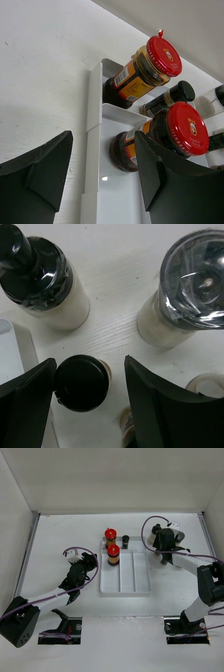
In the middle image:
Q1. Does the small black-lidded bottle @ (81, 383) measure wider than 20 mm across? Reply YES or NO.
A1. YES.

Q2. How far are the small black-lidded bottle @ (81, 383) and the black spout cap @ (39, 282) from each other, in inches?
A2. Roughly 3.2 in in a straight line.

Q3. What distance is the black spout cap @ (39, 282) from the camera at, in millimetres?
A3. 137 mm or so.

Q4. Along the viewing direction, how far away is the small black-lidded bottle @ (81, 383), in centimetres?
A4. The small black-lidded bottle @ (81, 383) sits about 12.9 cm away.

